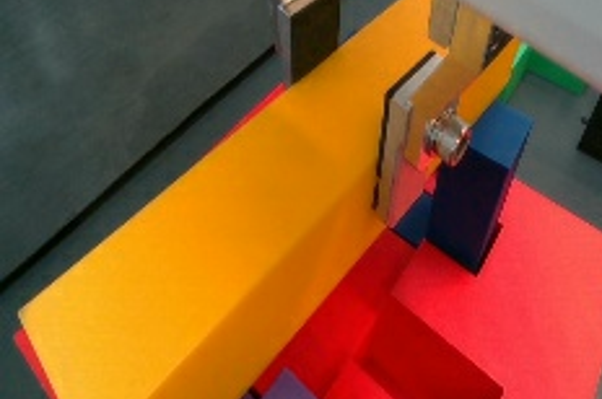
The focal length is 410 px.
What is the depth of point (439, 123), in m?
0.107
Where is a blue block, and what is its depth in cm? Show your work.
Pixel: (468, 198)
Edge pixels: (443, 173), (507, 194)
Span in the image = √((507 − 443)² + (194 − 173)²) = 67 px
Physical span ≈ 2.9 cm
Distance from the camera = focal length × physical span ÷ span in the image = 410 × 2.9 ÷ 67 = 17.7 cm
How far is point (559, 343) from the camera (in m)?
0.192
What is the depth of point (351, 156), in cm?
12.3
